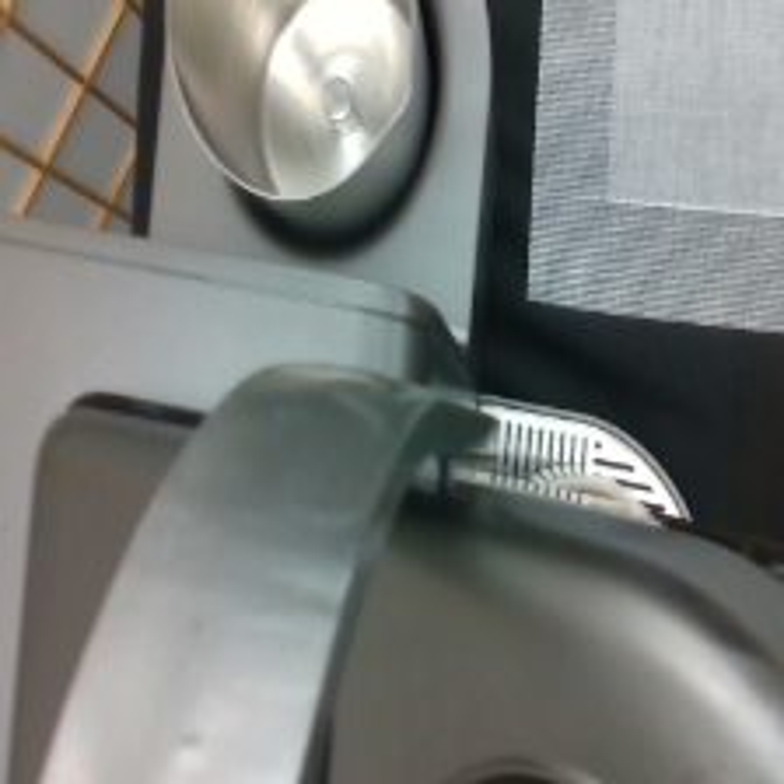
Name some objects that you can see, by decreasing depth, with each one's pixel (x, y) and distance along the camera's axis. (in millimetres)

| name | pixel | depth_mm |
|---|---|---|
| gray woven placemat | [659, 166] | 474 |
| stainless steel cup | [316, 110] | 403 |
| gray metal appliance | [428, 246] | 352 |

